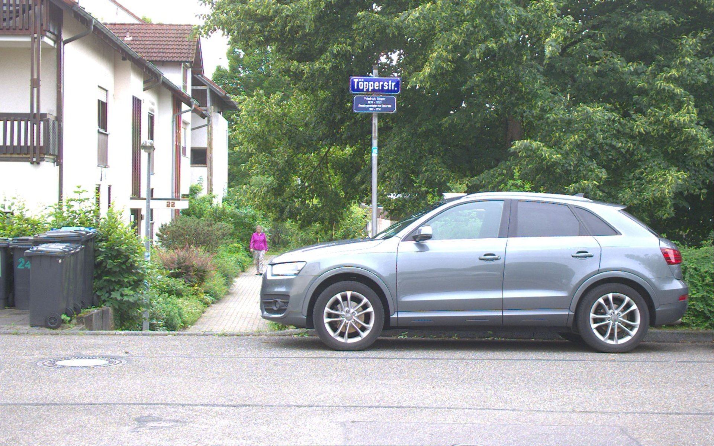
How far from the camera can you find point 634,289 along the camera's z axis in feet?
40.7

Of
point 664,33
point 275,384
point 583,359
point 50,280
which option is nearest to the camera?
point 275,384

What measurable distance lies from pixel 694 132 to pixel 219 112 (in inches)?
1800

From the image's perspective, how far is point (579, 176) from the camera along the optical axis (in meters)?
15.6

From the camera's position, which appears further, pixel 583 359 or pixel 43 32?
pixel 43 32

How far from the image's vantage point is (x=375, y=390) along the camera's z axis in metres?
9.90

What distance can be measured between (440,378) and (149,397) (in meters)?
2.49

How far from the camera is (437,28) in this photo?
15.4m

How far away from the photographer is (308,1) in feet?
56.9

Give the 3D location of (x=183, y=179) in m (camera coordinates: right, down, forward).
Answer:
(-6.71, -1.51, 50.10)

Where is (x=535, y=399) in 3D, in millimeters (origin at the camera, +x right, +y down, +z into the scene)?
(1359, 1350, 9580)

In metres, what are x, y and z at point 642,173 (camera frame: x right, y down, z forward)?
(3.68, -0.58, 16.33)

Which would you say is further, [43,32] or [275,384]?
[43,32]

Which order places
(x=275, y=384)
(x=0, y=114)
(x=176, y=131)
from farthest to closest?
(x=176, y=131) → (x=0, y=114) → (x=275, y=384)

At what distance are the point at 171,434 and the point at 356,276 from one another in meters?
4.65

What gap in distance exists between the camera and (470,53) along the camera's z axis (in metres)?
15.3

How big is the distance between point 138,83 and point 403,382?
2957 cm

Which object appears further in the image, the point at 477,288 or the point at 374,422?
the point at 477,288

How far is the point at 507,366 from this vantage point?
1129 centimetres

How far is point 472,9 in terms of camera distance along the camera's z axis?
574 inches

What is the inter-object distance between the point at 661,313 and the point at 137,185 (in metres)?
27.9

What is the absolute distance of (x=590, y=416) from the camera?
8.91 metres

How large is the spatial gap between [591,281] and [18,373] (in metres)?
5.45
